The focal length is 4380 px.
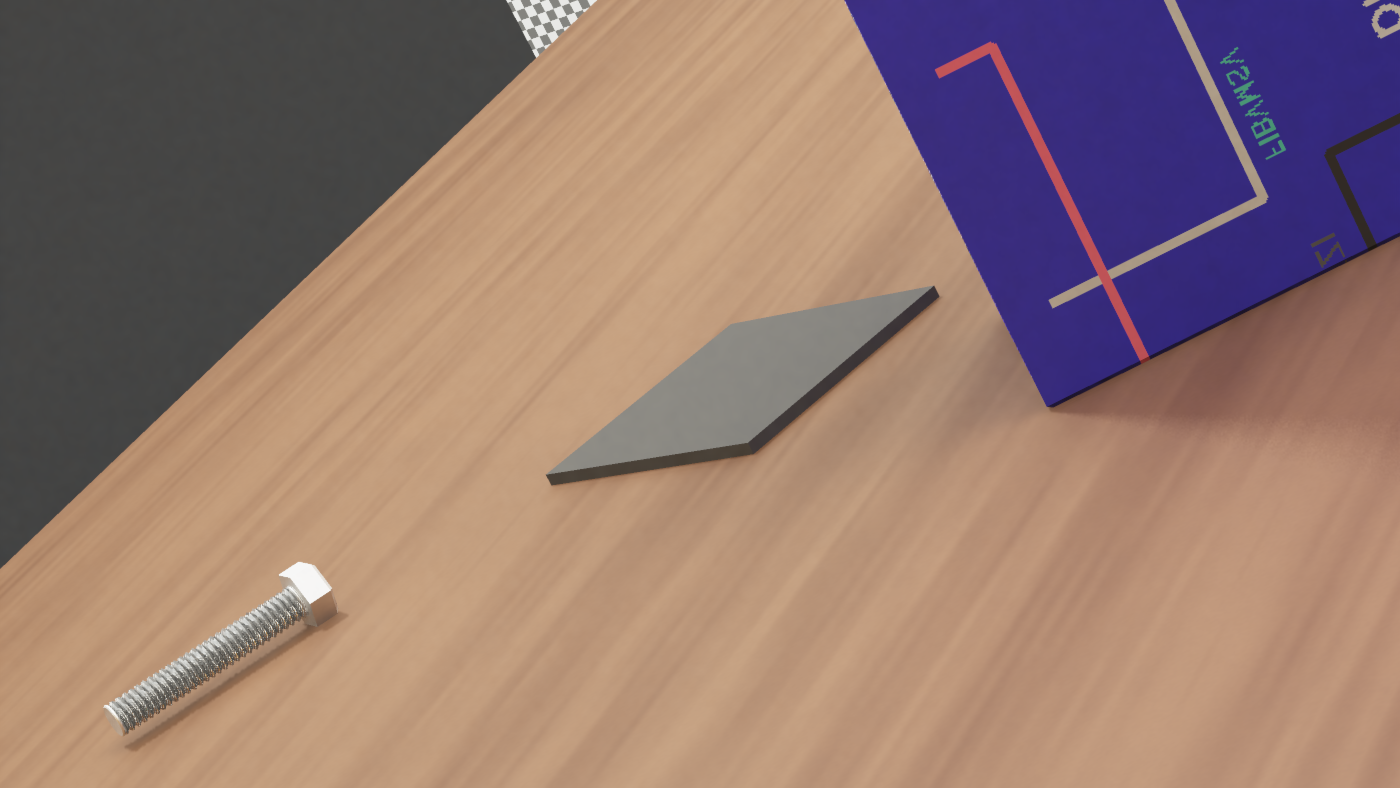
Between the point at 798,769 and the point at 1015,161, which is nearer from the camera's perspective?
the point at 798,769

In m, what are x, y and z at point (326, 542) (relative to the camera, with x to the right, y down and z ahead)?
(-0.064, 0.025, 0.751)

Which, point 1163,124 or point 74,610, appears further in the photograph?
point 74,610

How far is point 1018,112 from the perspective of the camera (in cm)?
61.9

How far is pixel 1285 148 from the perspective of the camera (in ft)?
2.042

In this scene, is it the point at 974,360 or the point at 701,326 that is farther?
the point at 701,326

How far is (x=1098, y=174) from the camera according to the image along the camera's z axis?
62.2cm

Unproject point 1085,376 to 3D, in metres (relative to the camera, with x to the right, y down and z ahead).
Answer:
(0.055, -0.003, 0.630)

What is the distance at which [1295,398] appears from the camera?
587mm

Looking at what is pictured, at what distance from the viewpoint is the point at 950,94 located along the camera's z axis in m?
0.618

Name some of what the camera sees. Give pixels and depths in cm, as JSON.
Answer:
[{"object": "tile", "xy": [742, 387], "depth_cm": 70.9}]

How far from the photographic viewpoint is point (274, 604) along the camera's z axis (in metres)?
0.705

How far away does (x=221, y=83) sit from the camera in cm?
131.5

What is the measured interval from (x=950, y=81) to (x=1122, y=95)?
25 mm

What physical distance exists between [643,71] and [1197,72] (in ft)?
1.236

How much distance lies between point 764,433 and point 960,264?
0.192 ft

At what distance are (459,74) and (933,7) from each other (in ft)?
2.693

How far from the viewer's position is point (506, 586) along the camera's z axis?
678 millimetres
